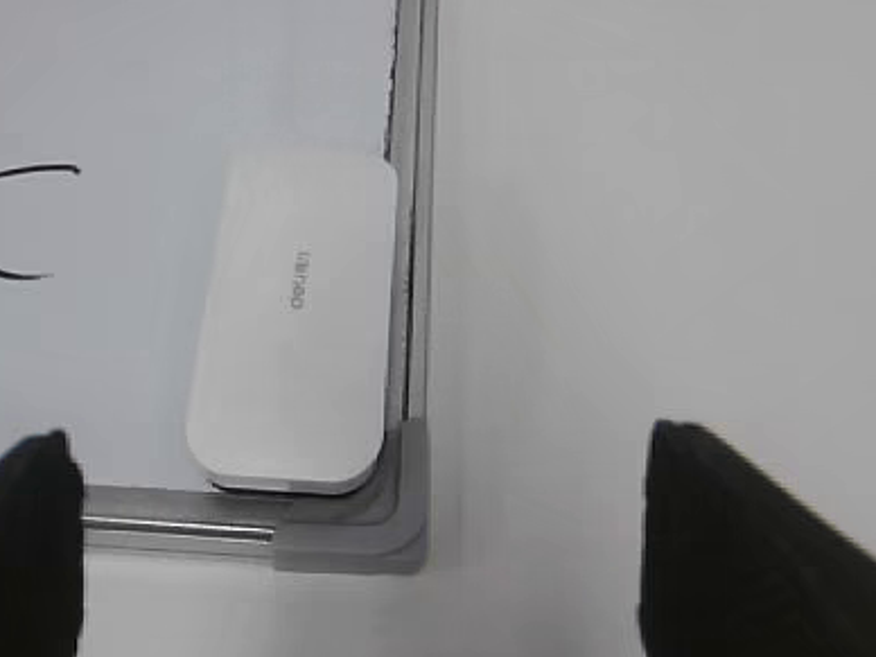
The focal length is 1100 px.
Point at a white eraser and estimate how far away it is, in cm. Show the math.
Pixel: (287, 393)
Edge pixels: (206, 314), (386, 327)
Span in the image = √((386 - 206)² + (327 - 314)²) = 180 px
Real span ≈ 6.1 cm
Depth = focal length · real span / span in the image = 1100 · 6.1 / 180 = 37.3 cm
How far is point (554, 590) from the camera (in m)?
0.343
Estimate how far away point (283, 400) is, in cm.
35.1
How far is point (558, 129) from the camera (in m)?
0.456
